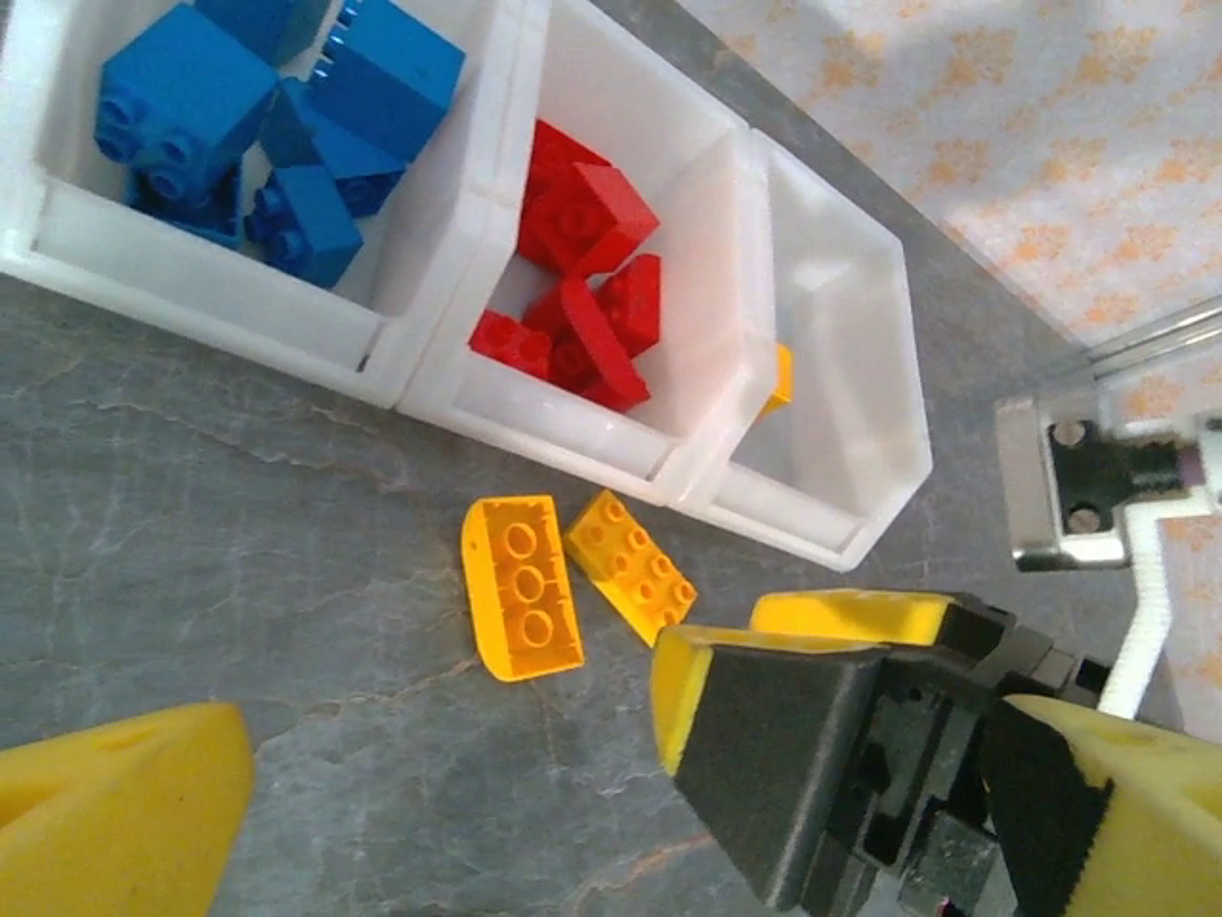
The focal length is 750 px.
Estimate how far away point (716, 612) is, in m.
0.35
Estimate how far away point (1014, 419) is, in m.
0.17
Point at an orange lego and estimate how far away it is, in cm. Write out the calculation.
Location: (527, 639)
Edges: (500, 498), (535, 676)
Span in pixels = sqrt((535 - 500)^2 + (676 - 498)^2) = 181 px
Physical span: about 6.4 cm
Distance = focal length * physical span / span in pixels = 750 * 6.4 / 181 = 26.5 cm
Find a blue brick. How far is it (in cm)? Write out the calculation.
Location: (184, 96)
Edges: (131, 165), (230, 36)
Span in pixels = sqrt((230 - 131)^2 + (165 - 36)^2) = 163 px
Physical span: about 4.9 cm
Distance = focal length * physical span / span in pixels = 750 * 4.9 / 163 = 22.5 cm
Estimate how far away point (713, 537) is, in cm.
36.5
